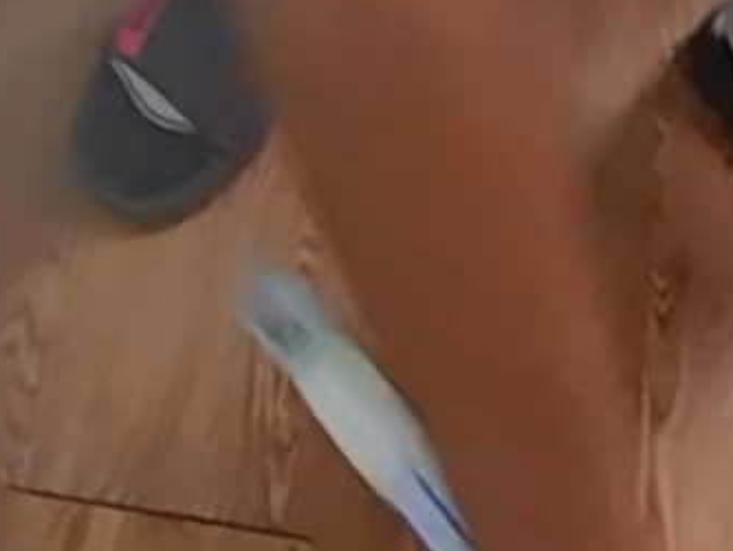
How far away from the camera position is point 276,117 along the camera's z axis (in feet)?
2.896

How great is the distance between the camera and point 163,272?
846 mm

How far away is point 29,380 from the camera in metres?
0.789

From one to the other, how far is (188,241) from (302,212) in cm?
7.3

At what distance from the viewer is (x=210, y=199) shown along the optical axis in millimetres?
874

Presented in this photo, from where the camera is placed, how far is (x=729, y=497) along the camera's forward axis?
0.782 metres

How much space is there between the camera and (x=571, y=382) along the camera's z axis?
94.3 cm

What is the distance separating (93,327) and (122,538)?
13.4cm

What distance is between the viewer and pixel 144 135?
2.763 ft

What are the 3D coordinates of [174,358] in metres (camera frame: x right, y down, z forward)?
(-0.112, 0.048, 0.812)

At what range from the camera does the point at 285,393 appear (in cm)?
80.3

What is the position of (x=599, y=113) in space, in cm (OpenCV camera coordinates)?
(15.5, -10.8, 96.7)

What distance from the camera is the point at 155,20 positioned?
858 mm

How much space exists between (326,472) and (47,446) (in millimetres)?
158

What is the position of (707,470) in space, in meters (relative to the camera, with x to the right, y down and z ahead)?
(0.187, 0.108, 0.789)

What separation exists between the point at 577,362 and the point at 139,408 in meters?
0.313
